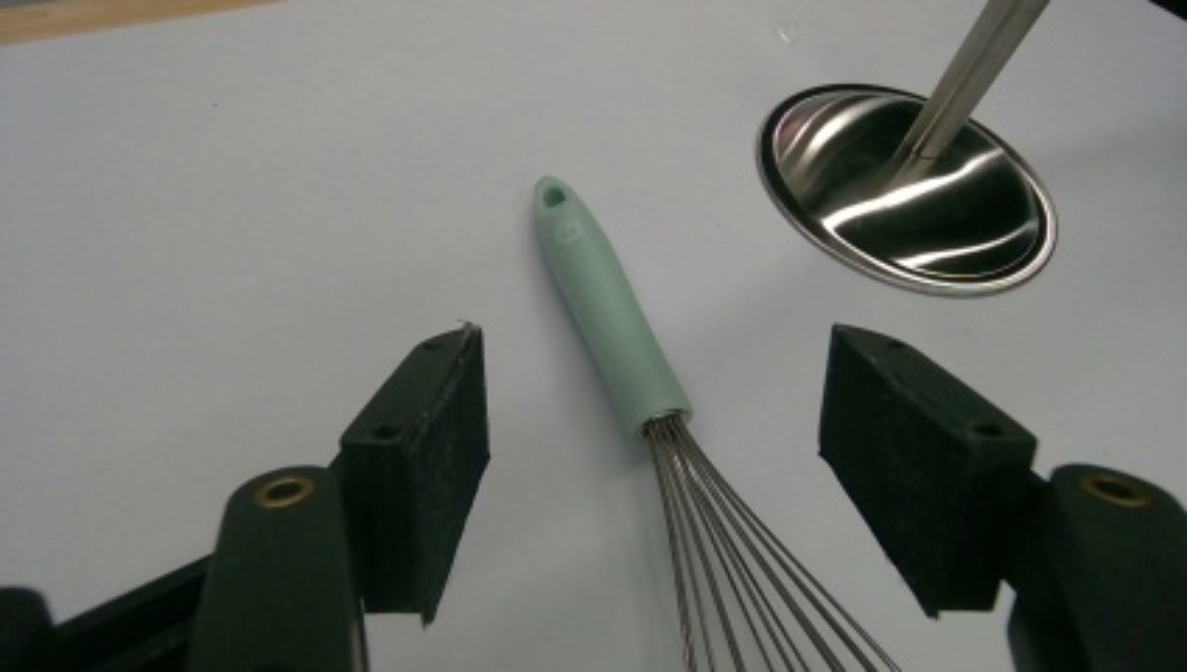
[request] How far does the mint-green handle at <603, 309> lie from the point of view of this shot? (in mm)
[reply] Along the camera's viewing axis, the mint-green handle at <603, 309> is 214 millimeters out.
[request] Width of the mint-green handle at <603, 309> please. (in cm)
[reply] From the image, the width of the mint-green handle at <603, 309> is estimated at 2.5 centimeters.
